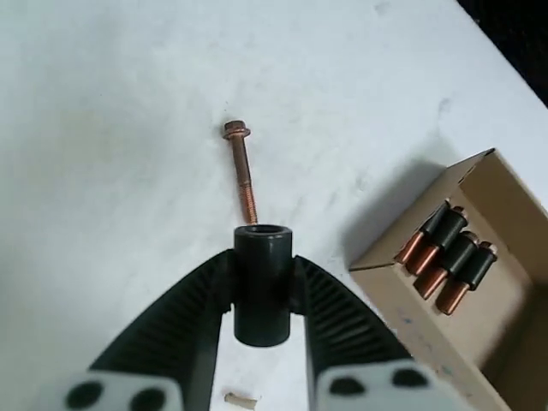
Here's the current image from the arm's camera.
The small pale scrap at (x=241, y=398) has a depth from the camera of two hundred forty-two millimetres.
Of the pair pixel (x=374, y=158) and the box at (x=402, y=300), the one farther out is pixel (x=374, y=158).
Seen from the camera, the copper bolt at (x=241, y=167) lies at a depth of two hundred seventy-six millimetres.
